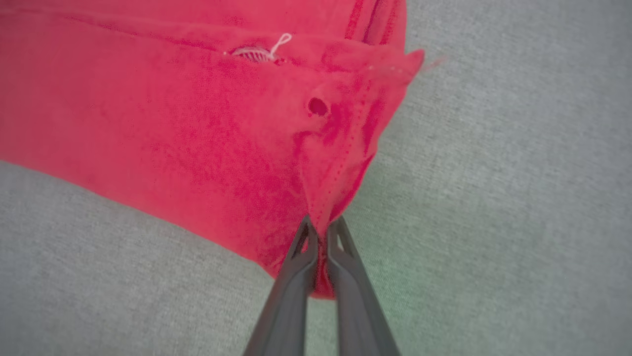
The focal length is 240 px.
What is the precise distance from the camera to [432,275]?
126mm

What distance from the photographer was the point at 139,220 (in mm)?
129

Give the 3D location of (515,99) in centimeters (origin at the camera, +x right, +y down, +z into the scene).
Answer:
(11.3, -4.4, 13.6)

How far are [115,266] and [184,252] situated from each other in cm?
4.0

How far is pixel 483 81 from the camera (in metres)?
0.136

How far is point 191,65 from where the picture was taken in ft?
0.418

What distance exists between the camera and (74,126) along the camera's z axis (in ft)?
0.416

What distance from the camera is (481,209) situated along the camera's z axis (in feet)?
0.423

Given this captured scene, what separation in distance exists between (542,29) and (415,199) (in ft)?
0.442

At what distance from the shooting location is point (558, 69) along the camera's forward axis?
140mm

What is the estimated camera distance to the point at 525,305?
126 millimetres

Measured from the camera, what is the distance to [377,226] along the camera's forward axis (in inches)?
5.03

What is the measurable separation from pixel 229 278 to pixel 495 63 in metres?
0.191

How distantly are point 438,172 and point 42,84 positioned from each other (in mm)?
224

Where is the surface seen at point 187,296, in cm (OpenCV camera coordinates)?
(-6.7, 6.4, 12.8)

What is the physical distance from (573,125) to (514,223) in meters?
0.069

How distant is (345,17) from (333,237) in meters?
0.111

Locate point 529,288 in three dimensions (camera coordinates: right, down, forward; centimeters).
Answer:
(11.4, 6.0, 12.6)
